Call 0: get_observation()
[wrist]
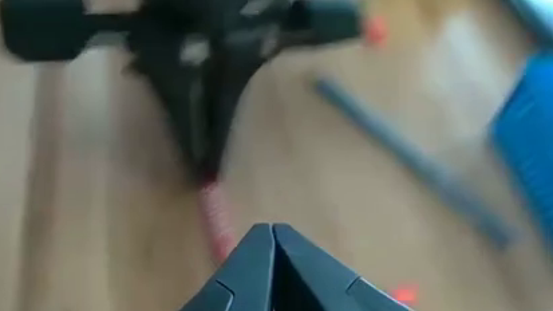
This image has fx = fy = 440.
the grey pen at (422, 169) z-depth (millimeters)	295
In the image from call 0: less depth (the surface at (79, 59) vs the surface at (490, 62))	surface at (79, 59)
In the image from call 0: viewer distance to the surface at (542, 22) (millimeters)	404
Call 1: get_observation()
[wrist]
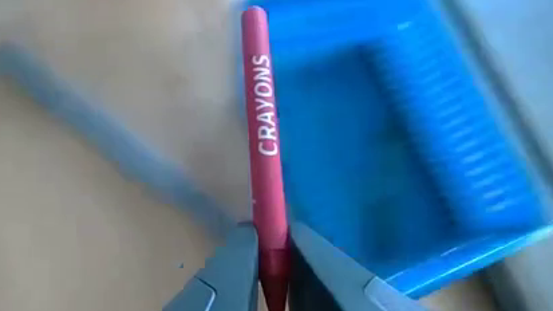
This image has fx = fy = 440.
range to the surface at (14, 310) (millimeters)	168
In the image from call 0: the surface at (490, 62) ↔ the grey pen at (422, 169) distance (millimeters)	144
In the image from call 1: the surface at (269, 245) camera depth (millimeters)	97
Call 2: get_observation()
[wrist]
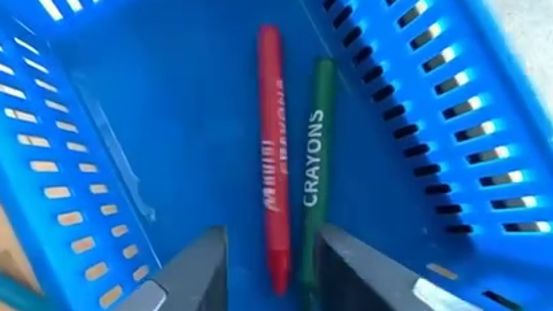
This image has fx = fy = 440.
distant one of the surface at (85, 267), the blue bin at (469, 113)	blue bin at (469, 113)
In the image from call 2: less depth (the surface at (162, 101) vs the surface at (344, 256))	surface at (344, 256)
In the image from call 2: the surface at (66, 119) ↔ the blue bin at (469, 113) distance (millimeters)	111
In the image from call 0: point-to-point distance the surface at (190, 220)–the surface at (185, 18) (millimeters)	106
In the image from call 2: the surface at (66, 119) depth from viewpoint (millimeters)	123
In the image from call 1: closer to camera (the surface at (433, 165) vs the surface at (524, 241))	surface at (524, 241)
